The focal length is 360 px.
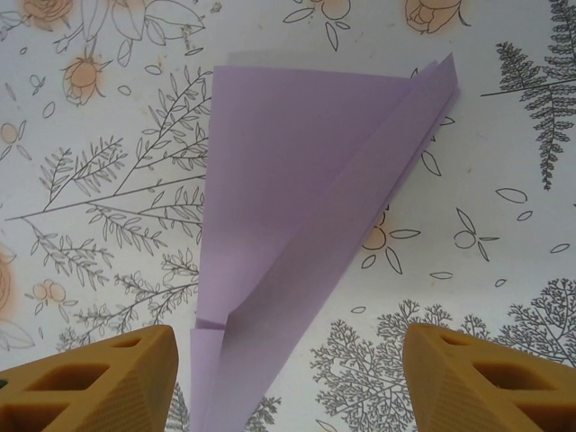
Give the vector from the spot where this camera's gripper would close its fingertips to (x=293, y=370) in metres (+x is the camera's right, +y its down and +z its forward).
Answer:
(0.001, 0.030, 0.053)

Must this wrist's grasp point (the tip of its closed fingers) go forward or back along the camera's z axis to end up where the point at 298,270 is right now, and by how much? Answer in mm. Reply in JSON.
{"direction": "forward", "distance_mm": 44}

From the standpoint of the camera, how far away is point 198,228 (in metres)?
0.15

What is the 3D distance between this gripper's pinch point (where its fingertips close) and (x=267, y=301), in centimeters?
5.0

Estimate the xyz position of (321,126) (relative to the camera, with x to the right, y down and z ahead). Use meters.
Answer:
(0.012, -0.032, 0.128)

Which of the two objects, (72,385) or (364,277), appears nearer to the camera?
(72,385)

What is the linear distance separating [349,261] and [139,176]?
3.72 inches

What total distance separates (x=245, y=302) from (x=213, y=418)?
0.192 ft

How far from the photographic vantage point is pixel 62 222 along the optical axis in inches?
6.42

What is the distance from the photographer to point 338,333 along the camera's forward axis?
0.458 feet

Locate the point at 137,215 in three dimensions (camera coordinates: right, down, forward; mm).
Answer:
(-66, 0, 153)

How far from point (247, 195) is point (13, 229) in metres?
0.12

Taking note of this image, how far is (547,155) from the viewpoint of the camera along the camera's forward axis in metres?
0.11

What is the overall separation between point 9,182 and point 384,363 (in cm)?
18.8

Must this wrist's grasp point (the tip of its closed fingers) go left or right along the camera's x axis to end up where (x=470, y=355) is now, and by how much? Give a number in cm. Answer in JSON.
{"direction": "right", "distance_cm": 3.7}

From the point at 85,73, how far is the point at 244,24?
0.07m

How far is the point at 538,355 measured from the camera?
12.4 centimetres

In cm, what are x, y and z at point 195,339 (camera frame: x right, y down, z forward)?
(-4.1, 5.5, 15.5)

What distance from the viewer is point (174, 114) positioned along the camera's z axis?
0.14m

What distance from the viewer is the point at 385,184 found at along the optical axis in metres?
0.13

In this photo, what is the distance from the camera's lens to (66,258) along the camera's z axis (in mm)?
166

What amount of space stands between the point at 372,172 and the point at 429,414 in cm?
7.6

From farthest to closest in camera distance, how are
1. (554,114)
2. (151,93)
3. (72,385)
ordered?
(151,93) > (554,114) > (72,385)

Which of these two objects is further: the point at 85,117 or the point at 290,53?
the point at 85,117

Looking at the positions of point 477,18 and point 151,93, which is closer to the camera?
point 477,18

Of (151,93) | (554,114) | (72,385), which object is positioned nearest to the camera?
(72,385)

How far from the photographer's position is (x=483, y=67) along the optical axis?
115 millimetres
